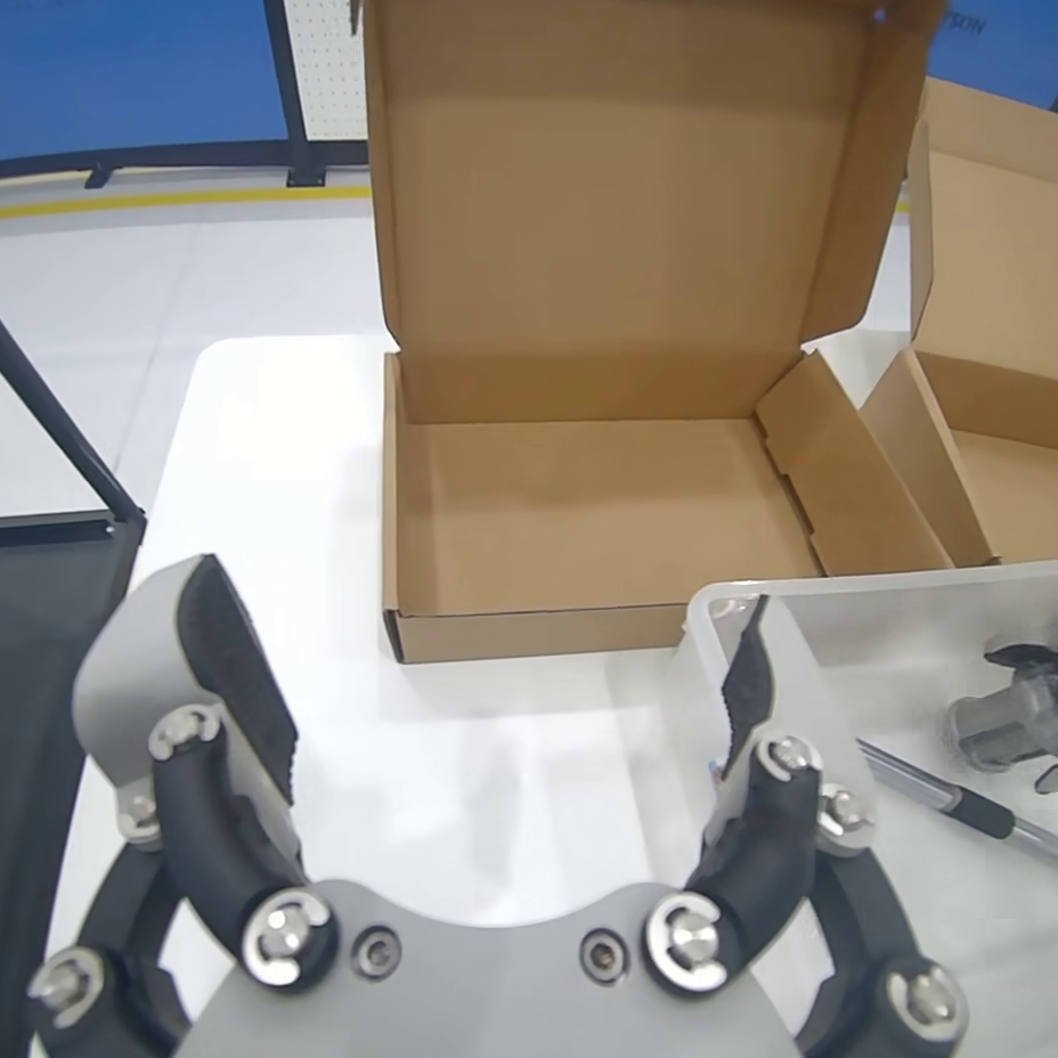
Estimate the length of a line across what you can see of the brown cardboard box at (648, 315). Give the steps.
True size ≈ 32.2 cm
Edges: (387, 315), (861, 315)
Size in pixels = 861 - 387 = 474 px
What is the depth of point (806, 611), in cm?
27.7
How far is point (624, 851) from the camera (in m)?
0.283
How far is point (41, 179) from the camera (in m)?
2.019
